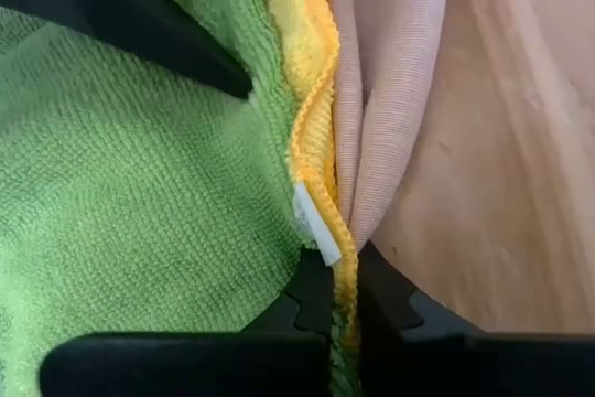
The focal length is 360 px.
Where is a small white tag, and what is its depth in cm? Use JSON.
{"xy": [307, 214], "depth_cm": 8.6}
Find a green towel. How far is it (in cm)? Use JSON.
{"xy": [123, 229], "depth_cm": 12.4}
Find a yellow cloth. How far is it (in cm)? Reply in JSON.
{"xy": [305, 23], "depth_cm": 9.4}
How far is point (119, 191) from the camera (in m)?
0.126
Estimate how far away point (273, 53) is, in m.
0.100
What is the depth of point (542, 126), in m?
0.082
